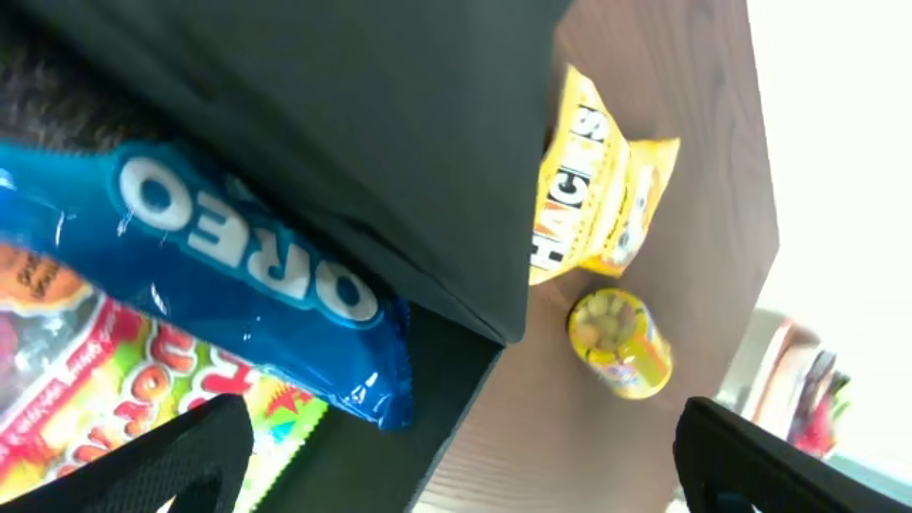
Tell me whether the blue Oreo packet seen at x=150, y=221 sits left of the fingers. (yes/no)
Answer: yes
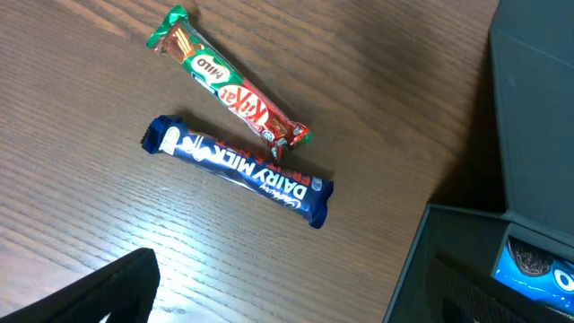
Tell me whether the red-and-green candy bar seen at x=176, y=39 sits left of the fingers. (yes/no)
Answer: yes
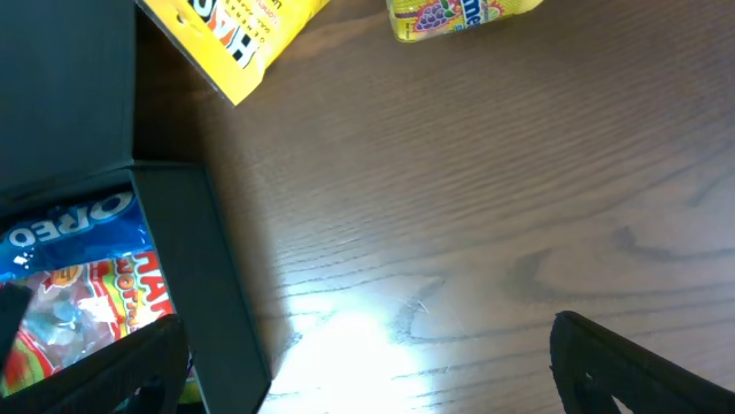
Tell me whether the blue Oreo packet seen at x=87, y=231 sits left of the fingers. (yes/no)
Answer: yes
